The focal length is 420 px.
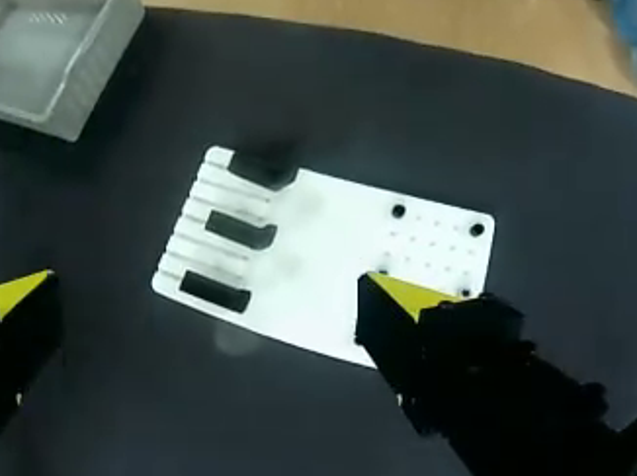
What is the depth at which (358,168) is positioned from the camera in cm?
40.2

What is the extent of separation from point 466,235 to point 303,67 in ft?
0.83

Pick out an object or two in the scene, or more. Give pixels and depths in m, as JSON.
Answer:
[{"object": "grey box", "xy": [40, 43], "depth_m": 0.458}, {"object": "board", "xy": [313, 254], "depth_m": 0.376}]

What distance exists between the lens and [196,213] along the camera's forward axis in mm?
386

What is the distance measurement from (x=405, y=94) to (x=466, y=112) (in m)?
0.07

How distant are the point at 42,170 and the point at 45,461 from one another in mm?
345

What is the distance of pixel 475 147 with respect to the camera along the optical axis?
1.324 feet

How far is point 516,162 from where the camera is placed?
39.8 cm

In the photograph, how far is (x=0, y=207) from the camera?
0.39 m

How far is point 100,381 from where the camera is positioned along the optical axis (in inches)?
13.77

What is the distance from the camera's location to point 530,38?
1317 mm

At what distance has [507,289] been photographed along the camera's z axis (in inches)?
14.47

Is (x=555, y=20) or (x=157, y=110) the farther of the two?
(x=555, y=20)

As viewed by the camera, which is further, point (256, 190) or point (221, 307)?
point (256, 190)

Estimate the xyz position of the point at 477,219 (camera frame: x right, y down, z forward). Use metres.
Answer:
(0.154, -0.010, 0.379)

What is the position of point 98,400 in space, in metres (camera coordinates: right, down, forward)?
(-0.199, 0.174, 0.345)

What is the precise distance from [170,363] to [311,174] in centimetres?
22.3

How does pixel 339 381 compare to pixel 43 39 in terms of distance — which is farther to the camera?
pixel 43 39
